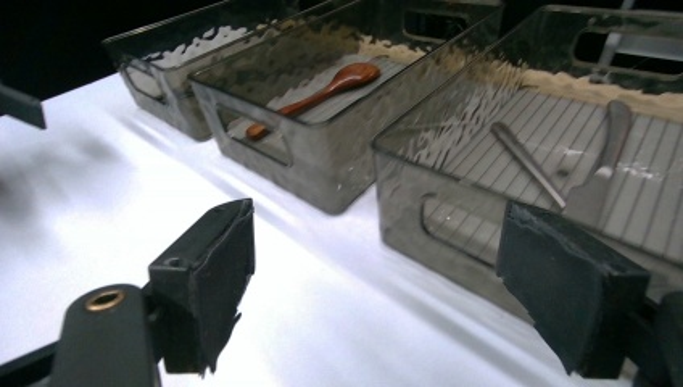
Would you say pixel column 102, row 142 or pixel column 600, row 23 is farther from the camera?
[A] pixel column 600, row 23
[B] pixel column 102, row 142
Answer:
B
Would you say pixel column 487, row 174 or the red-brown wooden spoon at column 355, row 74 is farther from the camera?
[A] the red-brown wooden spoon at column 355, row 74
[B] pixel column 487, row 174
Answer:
A
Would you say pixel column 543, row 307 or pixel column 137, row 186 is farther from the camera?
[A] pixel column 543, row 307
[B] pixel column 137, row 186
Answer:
B
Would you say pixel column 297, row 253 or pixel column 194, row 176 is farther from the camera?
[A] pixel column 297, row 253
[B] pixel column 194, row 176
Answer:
B
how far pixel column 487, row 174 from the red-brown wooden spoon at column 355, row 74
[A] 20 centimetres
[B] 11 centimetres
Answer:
A
